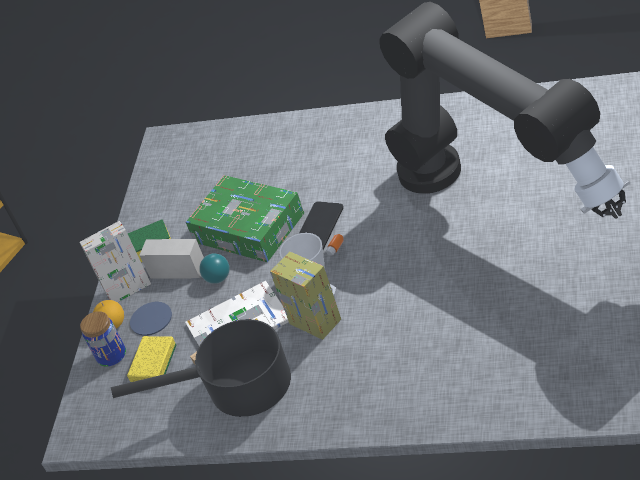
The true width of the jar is 0.06 metres.
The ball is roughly 0.06 metres across.
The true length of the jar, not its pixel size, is 0.12 metres.
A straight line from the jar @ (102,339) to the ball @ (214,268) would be 0.28 metres long.
